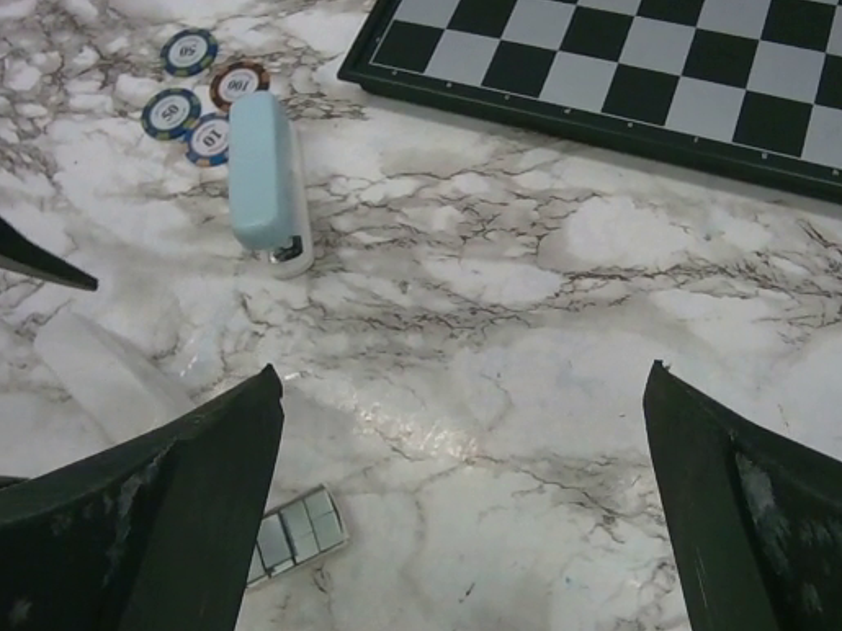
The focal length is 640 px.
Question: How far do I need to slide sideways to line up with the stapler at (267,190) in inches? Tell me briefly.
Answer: For the stapler at (267,190): 4.1in to the left.

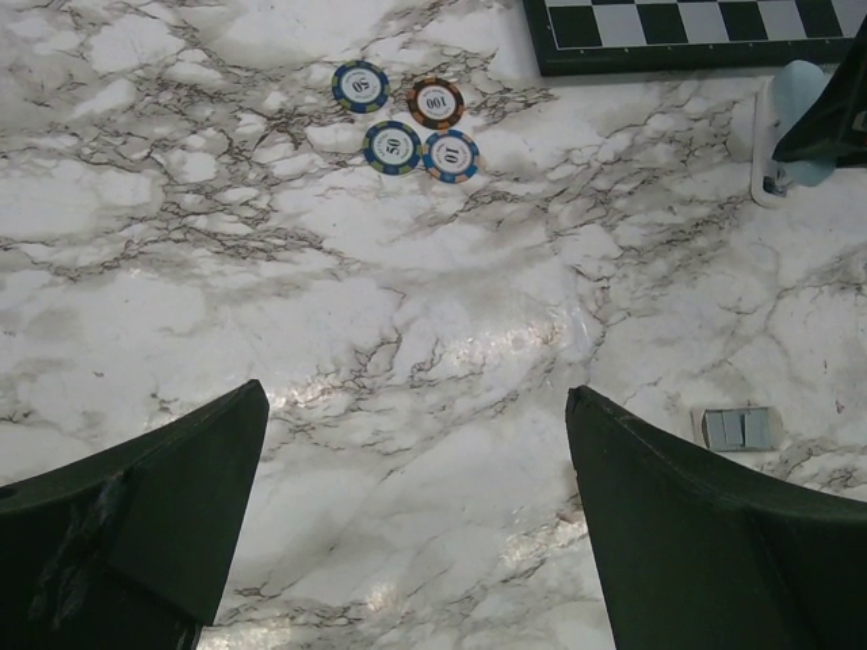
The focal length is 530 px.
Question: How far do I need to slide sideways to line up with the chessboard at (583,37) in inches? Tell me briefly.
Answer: For the chessboard at (583,37): 4.4in to the right.

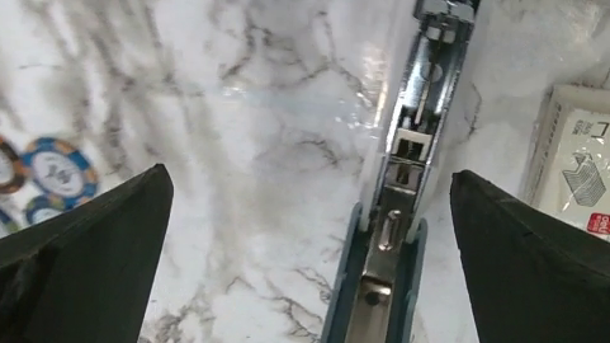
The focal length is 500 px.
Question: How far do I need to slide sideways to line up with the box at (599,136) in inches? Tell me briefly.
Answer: For the box at (599,136): 3.8in to the right.

